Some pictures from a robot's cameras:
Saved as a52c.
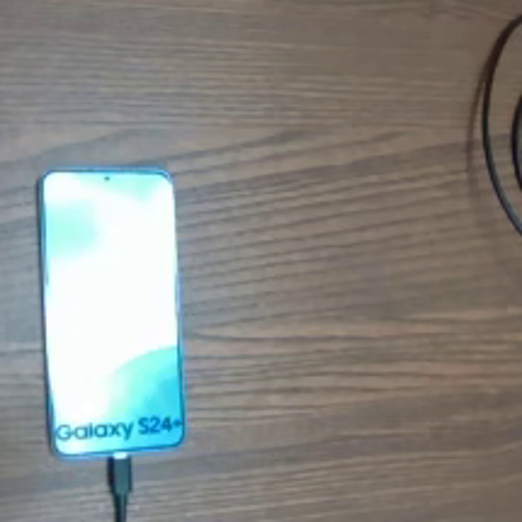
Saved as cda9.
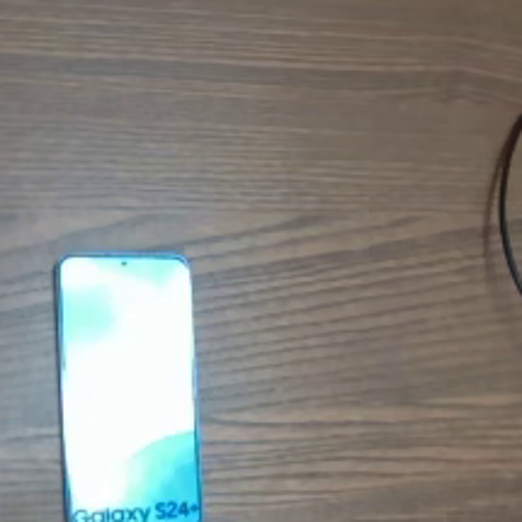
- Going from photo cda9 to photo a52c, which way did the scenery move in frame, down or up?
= up
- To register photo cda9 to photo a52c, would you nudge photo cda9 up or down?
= up
